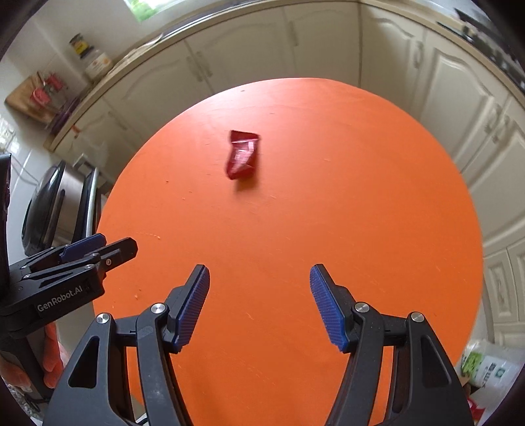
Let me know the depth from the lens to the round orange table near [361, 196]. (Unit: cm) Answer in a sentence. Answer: Relative to the camera, the round orange table near [361, 196] sits at a depth of 18.0 centimeters.
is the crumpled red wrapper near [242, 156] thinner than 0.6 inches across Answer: no
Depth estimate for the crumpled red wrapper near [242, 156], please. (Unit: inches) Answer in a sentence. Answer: Seen from the camera, the crumpled red wrapper near [242, 156] lies at a depth of 8.7 inches.
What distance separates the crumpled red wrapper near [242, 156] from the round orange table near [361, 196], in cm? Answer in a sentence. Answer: As the crow flies, the crumpled red wrapper near [242, 156] to the round orange table near [361, 196] is 13.5 centimeters.
